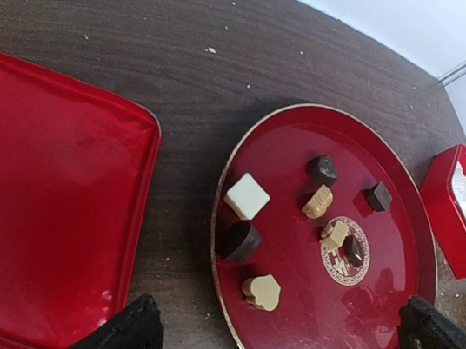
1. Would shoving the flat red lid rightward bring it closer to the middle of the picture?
yes
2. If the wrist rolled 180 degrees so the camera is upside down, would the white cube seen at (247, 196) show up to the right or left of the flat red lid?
left
